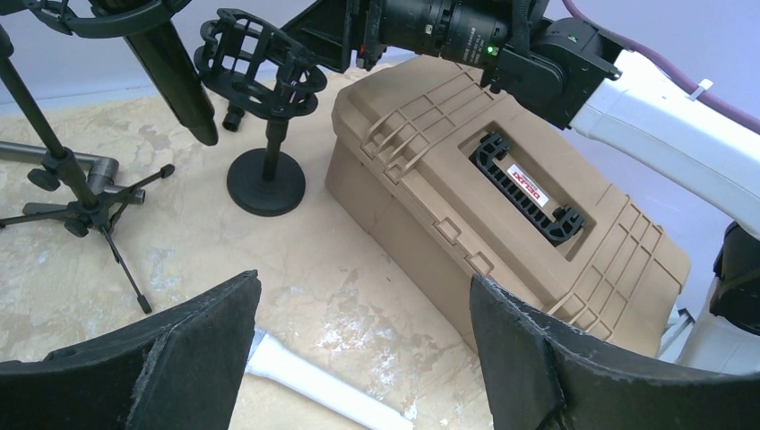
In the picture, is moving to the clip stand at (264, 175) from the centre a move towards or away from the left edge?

towards

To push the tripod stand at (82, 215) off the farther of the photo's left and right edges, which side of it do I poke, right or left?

left

